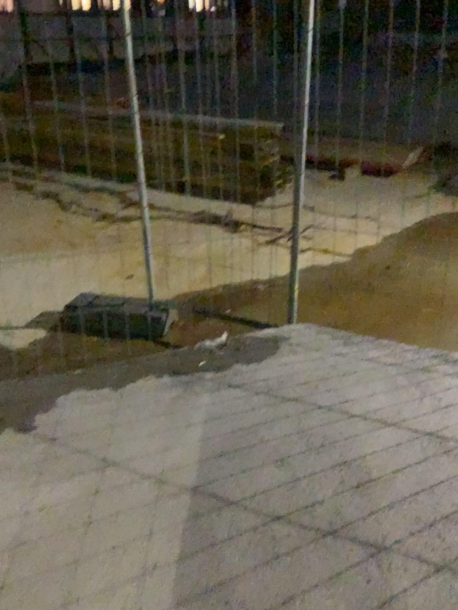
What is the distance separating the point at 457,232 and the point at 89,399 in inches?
69.4

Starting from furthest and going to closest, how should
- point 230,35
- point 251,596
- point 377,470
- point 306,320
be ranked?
point 306,320 → point 230,35 → point 377,470 → point 251,596

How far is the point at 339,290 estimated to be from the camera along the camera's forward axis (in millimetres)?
4244

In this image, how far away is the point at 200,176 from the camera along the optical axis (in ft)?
10.5

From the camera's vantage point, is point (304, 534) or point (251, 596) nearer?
point (251, 596)

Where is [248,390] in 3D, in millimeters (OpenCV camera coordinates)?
(82, 366, 2653)

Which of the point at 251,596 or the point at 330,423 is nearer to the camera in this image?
the point at 251,596

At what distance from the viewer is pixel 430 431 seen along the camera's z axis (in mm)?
2283

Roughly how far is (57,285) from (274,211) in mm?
1847

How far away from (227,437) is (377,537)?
71 cm

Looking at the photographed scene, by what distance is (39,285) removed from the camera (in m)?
4.28

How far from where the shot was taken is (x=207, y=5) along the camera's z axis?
2939 millimetres

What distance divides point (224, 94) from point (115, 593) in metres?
2.24

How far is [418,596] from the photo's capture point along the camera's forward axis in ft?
5.31

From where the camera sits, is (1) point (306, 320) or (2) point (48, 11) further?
(1) point (306, 320)

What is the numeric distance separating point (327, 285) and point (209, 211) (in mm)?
1404

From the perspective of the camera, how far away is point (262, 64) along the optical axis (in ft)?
9.16

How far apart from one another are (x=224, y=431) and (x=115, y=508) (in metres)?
0.53

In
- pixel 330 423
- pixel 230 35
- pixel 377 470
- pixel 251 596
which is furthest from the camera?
pixel 230 35

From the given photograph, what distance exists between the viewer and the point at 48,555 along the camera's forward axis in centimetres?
186

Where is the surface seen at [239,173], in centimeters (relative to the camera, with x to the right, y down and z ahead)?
(5, -64, 308)

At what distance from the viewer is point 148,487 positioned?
2.12 meters

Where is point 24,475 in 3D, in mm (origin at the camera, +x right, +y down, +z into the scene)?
(-731, 613, 2223)
